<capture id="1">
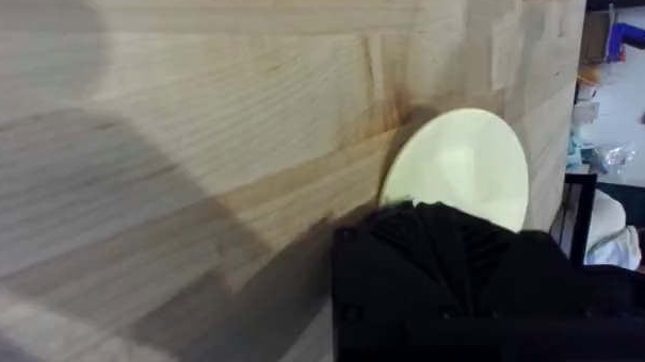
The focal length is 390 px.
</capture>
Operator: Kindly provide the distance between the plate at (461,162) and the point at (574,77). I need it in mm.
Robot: Approx. 840 mm
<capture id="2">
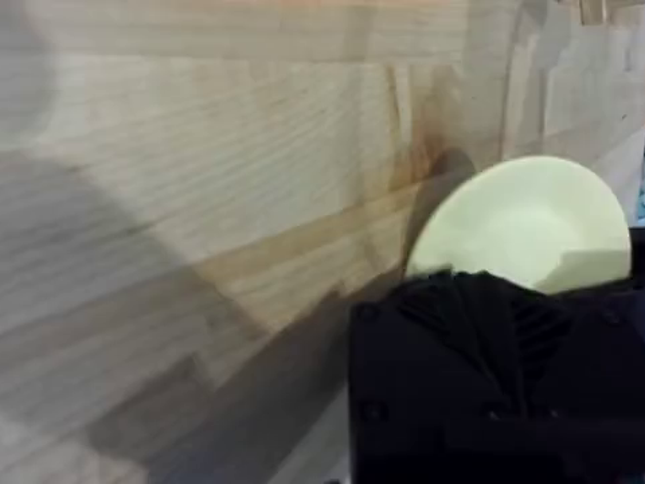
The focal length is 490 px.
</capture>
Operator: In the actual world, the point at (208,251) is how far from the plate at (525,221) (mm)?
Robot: Approx. 142 mm
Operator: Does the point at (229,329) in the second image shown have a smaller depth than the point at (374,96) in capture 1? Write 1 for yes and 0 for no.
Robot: 1
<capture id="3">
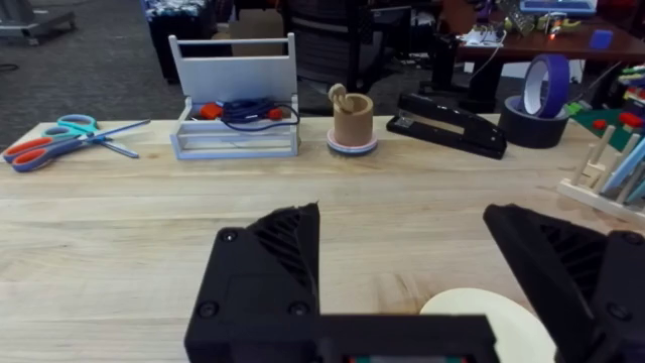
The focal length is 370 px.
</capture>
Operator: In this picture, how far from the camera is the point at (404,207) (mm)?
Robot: Approx. 458 mm
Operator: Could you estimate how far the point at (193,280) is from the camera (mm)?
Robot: Approx. 371 mm
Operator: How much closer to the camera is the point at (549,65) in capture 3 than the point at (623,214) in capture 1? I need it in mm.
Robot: 999 mm
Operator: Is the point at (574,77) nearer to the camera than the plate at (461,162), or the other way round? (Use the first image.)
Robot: The plate at (461,162)
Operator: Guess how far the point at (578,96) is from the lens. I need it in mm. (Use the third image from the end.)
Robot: Approx. 2265 mm
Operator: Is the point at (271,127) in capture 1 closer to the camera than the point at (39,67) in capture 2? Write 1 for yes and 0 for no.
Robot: 0
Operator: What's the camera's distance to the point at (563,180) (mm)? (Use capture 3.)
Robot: Approx. 479 mm
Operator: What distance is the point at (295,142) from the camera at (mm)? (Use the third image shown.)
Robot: Approx. 543 mm
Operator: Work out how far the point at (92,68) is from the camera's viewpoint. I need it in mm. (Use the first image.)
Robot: Approx. 85 mm
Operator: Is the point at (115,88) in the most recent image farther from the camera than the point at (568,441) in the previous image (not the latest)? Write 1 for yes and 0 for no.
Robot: 1
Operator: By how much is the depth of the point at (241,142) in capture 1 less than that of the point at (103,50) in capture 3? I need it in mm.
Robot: 3817 mm
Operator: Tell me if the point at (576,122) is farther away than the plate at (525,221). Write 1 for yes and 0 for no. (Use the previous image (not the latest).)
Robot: 1
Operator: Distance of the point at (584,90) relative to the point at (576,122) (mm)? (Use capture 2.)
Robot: Approx. 39 mm
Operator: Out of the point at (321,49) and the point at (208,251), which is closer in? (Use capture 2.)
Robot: The point at (208,251)
